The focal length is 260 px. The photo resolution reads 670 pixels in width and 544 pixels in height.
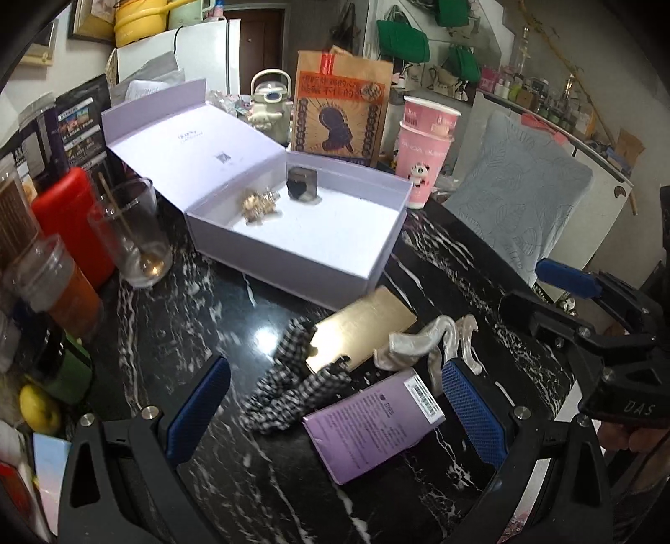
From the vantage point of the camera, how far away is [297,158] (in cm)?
39.4

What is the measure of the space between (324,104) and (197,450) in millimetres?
469

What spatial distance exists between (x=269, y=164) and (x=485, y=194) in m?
0.735

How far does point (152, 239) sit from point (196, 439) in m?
0.240

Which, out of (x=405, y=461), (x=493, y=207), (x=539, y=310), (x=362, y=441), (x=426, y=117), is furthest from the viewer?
(x=493, y=207)

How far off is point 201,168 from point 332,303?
0.833 feet

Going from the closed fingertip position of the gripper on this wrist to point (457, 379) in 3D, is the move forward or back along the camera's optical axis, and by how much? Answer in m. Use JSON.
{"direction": "back", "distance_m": 0.038}

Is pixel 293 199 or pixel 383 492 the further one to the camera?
pixel 293 199

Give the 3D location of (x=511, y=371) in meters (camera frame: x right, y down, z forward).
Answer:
(0.191, 0.095, 0.217)

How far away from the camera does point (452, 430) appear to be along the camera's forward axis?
17.9cm

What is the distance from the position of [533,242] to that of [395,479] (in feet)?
2.702

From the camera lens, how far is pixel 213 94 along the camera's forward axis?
403 mm

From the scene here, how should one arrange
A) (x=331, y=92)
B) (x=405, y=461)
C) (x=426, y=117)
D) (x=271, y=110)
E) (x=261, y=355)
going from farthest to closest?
(x=271, y=110), (x=331, y=92), (x=426, y=117), (x=261, y=355), (x=405, y=461)

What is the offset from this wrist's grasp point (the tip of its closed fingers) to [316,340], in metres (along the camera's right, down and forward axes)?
(-0.013, 0.008, 0.060)

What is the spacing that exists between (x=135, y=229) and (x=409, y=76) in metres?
2.243

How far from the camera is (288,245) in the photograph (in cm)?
31.0

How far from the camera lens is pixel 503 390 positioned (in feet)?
0.665

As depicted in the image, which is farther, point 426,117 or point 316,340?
point 426,117

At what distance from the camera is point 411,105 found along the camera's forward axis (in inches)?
11.23

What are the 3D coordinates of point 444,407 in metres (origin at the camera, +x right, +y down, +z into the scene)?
(0.097, 0.110, 0.194)

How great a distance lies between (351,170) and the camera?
0.373 m

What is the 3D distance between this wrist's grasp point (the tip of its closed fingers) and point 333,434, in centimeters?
5.8

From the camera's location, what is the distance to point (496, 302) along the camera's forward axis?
0.920 feet

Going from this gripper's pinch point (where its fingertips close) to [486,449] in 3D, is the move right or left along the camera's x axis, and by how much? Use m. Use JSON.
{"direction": "right", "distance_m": 0.052}

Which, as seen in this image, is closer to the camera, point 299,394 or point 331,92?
point 299,394

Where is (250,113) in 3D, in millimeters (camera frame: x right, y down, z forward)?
(-199, -404, 490)

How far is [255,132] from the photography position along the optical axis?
0.376 metres
